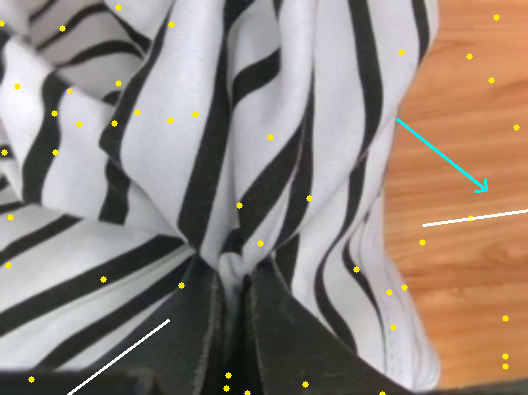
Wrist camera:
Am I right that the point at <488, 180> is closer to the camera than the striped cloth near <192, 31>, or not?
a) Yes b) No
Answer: b
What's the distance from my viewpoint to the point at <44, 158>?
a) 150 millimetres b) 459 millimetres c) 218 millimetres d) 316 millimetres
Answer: a
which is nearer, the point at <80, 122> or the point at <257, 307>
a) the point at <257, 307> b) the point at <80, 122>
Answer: a
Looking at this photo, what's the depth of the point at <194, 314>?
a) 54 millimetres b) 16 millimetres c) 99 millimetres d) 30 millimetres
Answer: c
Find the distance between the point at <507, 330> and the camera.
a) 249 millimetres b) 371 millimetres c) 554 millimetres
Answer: b
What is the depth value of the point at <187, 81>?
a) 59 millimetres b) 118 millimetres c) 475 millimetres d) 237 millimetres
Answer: b
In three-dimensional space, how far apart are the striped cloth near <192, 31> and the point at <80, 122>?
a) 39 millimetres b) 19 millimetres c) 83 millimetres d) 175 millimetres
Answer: a
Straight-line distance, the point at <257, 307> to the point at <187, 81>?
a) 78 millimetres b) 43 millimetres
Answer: b
